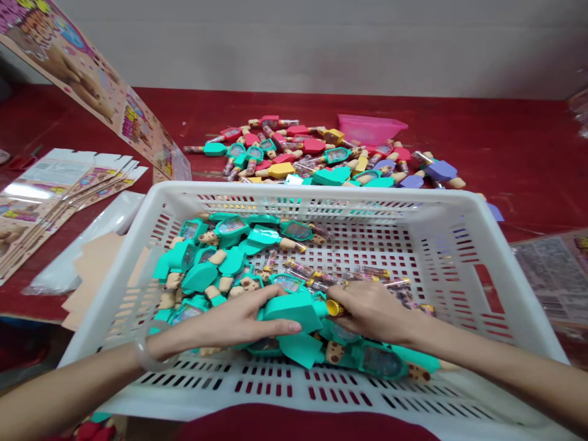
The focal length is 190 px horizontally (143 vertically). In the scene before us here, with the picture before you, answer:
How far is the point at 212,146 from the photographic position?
61.3cm

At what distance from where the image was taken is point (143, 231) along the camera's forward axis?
1.022ft

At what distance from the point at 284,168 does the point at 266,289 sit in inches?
17.65

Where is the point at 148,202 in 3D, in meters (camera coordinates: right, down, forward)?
(-0.266, -0.042, 0.326)

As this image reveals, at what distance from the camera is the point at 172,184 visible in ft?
1.157

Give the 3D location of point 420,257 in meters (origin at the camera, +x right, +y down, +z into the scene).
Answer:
(0.297, 0.117, 0.493)

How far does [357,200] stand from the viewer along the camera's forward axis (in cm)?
39.4

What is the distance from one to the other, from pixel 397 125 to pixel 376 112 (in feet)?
0.724

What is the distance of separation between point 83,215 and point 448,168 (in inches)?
41.88

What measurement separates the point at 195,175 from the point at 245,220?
0.315m

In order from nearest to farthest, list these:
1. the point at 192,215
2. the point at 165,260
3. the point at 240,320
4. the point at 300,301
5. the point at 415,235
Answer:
the point at 240,320, the point at 300,301, the point at 165,260, the point at 192,215, the point at 415,235

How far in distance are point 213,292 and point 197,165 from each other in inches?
20.50

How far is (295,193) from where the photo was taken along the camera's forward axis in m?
0.376

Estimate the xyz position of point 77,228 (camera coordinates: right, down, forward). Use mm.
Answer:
(-616, 31, 486)

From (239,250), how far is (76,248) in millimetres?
412

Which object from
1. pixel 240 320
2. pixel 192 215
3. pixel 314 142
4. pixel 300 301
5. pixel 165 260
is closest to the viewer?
pixel 240 320

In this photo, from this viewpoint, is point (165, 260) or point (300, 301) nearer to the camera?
point (300, 301)

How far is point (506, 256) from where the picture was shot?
1.042ft

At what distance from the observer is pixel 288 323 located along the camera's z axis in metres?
0.222

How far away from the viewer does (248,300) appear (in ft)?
0.744

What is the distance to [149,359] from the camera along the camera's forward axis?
18.6cm

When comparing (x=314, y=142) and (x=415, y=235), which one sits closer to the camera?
(x=415, y=235)

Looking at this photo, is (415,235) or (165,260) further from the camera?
(415,235)
